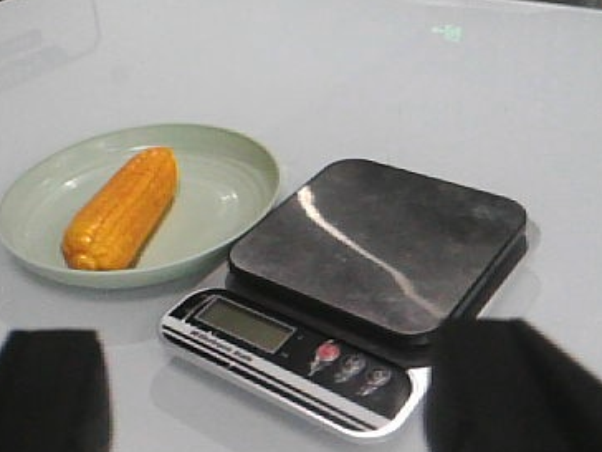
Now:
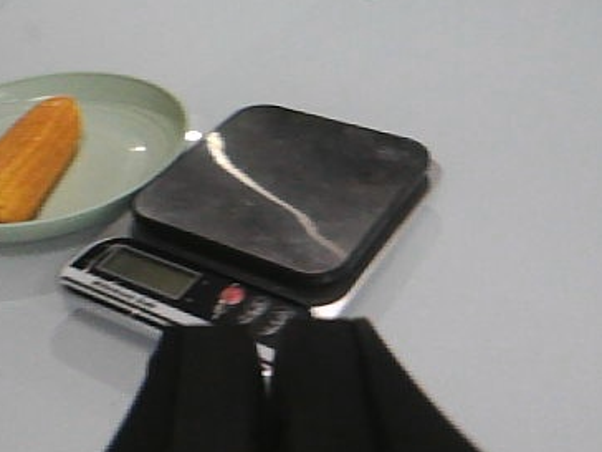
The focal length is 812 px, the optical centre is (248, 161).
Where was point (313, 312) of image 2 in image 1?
[408, 372]
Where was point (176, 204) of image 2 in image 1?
[270, 257]
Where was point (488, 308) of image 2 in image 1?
hidden
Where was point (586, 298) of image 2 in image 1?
out of view
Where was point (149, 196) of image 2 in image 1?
[244, 248]
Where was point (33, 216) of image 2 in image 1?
[133, 264]
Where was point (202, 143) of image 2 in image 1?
[295, 196]
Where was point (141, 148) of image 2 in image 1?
[233, 198]
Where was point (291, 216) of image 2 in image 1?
[387, 273]
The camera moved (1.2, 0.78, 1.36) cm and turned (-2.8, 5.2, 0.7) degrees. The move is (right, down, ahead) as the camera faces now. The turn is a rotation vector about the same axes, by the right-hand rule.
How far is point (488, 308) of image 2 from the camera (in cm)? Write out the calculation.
Match in image 1: hidden, so can't triangulate
Depth ≈ 42.7 cm
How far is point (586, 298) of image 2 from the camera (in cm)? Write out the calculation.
Match in image 1: out of view, so can't triangulate
Depth ≈ 43.0 cm
